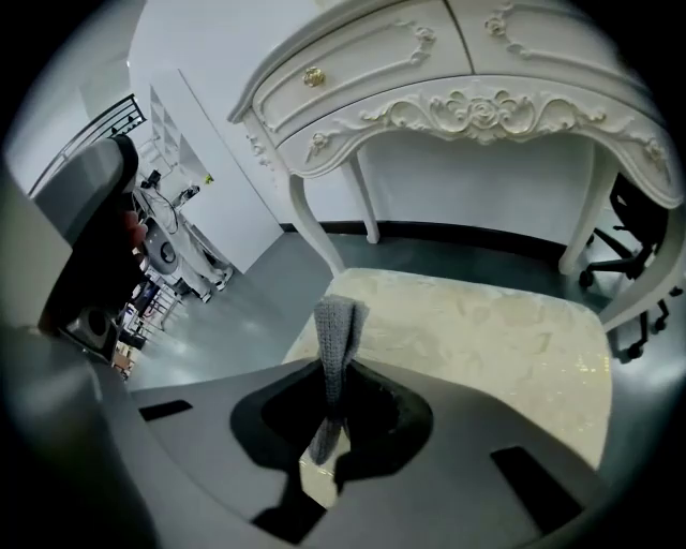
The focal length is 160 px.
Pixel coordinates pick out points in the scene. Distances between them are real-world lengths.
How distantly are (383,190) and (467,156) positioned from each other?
385 millimetres

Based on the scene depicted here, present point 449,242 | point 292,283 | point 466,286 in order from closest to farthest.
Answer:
1. point 466,286
2. point 449,242
3. point 292,283

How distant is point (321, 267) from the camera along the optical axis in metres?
0.990

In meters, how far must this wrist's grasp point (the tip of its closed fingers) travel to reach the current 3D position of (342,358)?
0.014

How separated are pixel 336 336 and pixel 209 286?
1878mm

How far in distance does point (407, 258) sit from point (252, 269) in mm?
1233

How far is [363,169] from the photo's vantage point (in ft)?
2.167

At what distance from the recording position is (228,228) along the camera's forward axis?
1150mm

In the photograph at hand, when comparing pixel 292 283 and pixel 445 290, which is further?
pixel 292 283

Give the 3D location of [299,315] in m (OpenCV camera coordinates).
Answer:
(-0.219, 0.208, 0.834)

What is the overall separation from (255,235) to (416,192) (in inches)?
51.27

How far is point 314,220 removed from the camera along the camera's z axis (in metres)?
0.497

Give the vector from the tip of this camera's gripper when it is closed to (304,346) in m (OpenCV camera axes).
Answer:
(-0.032, 0.023, 0.058)

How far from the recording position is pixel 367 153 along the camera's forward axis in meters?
0.591

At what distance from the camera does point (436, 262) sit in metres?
0.663

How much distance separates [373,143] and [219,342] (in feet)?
4.812

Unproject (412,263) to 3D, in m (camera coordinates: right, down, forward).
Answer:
(0.333, -0.064, 0.713)

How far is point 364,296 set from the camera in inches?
6.85

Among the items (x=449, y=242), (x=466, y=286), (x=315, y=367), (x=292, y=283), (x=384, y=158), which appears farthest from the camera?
(x=292, y=283)

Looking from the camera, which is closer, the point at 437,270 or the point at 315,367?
the point at 315,367

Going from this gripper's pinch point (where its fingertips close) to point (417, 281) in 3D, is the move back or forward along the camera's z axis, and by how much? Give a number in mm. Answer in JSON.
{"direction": "forward", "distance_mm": 55}

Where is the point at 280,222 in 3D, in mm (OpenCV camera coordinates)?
(-571, -516, 1433)

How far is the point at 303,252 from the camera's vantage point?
45.64 inches

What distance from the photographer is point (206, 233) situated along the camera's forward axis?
1.024 m

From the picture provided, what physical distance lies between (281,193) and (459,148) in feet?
1.997

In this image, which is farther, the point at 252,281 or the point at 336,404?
the point at 252,281

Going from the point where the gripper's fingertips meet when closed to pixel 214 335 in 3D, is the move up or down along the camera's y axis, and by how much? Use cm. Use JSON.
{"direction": "down", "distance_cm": 38.5}
